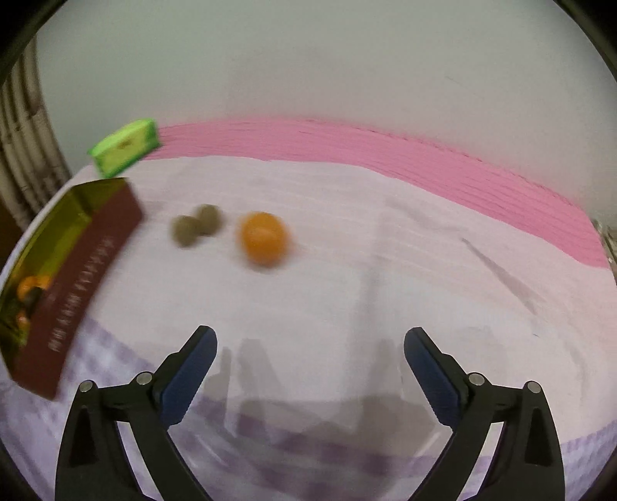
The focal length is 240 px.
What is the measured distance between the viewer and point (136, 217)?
0.621 ft

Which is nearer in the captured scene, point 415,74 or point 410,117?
point 415,74

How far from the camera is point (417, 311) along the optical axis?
14.9 centimetres

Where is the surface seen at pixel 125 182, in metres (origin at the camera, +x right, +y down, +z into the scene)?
(-0.175, -0.078, 0.166)

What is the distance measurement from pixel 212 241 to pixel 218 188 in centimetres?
8.2

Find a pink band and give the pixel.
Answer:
[424,162]

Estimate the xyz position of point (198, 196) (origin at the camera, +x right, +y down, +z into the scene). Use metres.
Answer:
(-0.121, -0.075, 0.234)

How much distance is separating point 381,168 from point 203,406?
29.6 cm

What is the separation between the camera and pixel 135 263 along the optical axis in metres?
0.176

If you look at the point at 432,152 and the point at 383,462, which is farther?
the point at 432,152

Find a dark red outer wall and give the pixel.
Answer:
(81, 277)

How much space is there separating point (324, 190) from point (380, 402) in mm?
196

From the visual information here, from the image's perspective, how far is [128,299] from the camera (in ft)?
0.504

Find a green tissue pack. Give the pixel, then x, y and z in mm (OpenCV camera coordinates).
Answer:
(125, 148), at (-312, -199, 278)

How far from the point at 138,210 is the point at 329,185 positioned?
0.660 feet

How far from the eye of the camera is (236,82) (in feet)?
1.054

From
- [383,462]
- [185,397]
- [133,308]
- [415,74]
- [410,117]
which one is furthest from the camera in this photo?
[410,117]

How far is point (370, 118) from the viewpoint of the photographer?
1.072 ft

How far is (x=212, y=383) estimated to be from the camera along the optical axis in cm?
12.3

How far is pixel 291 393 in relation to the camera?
4.82 inches
